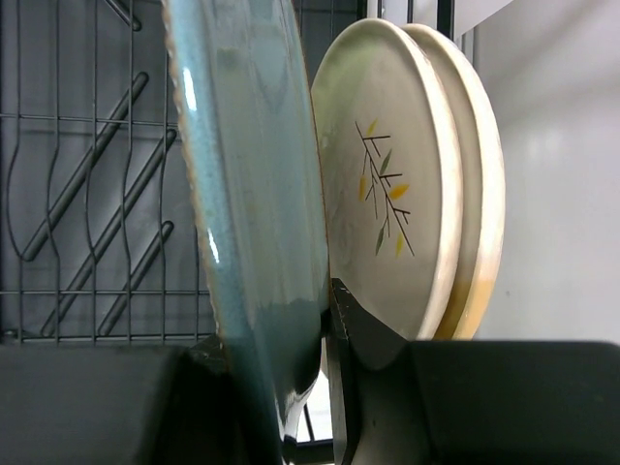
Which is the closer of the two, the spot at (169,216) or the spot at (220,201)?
The spot at (220,201)
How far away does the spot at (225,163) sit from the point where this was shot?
6.2 centimeters
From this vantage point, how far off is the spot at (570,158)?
31.6 centimeters
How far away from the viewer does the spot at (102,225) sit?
31.8 centimeters
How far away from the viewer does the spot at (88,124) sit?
31.4 centimeters
